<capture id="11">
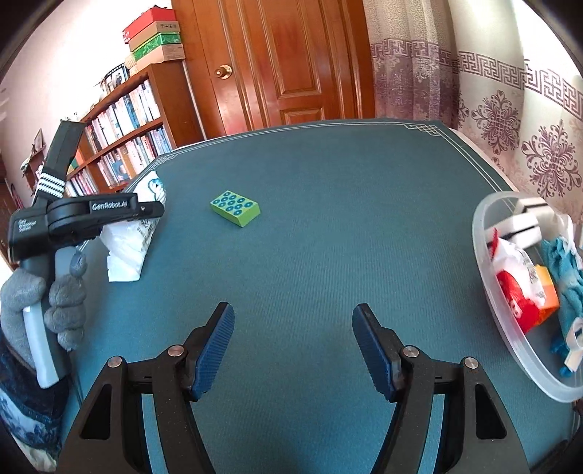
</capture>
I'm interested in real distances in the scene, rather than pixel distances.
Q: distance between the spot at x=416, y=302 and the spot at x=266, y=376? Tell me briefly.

I get 11.7 cm.

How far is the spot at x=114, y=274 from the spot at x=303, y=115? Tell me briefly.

Roughly 94.6 cm in a straight line.

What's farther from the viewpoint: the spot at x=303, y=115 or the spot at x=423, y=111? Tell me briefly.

The spot at x=303, y=115 is deeper.

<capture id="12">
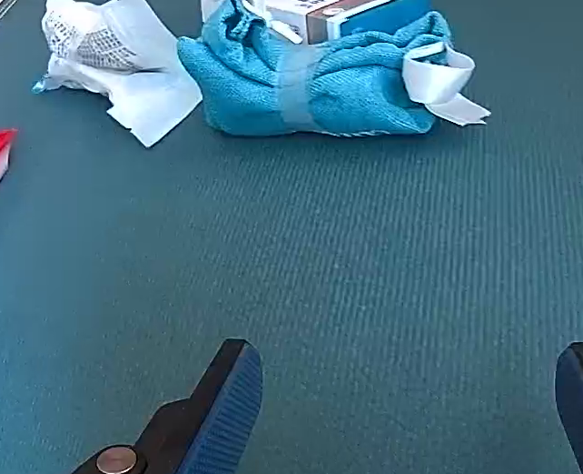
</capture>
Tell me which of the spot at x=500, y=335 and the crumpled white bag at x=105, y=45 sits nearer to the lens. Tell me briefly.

That's the spot at x=500, y=335.

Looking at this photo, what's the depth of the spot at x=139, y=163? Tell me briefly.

The depth is 25.2 cm.

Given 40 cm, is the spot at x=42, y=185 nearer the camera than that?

Yes

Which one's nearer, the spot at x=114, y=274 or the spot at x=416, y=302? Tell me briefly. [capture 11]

The spot at x=416, y=302, it seems.

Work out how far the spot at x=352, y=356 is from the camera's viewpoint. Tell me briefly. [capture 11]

12.9 cm.

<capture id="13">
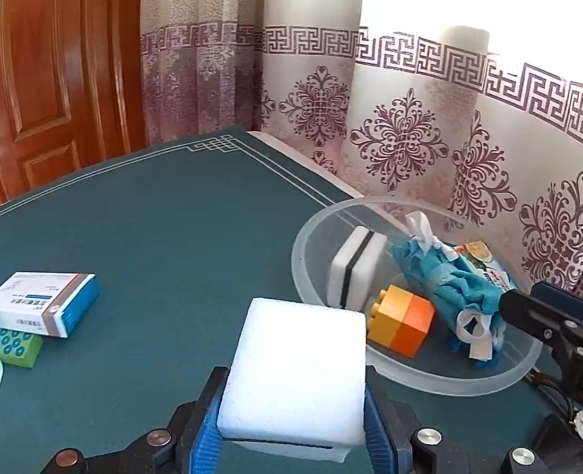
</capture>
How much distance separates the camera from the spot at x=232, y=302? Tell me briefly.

25.2 cm.

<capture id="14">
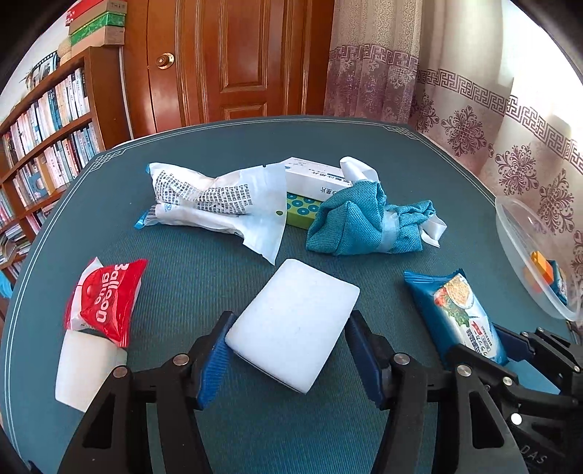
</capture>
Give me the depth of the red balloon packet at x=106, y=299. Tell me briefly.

Somewhere near 10.5 cm.

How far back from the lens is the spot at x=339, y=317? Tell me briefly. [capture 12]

About 17.0 cm from the camera.

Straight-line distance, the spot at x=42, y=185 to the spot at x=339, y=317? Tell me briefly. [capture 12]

Looks like 18.3 cm.

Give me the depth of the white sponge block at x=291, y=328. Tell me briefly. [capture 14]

It's about 9.8 cm away.

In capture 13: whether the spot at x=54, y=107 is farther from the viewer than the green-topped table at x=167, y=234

Yes

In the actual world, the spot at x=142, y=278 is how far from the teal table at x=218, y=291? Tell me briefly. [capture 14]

Approximately 6.7 cm.

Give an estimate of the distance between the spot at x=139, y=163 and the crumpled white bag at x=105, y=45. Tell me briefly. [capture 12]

Estimated: 6.0 cm.

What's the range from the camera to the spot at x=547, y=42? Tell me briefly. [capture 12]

Roughly 21.8 cm from the viewpoint.

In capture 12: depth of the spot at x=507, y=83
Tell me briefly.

Estimated at 21.0 cm.

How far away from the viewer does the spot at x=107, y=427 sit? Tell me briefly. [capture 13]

15.7 cm or so.

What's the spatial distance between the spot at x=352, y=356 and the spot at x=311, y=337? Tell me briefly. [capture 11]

3.1 cm or so.

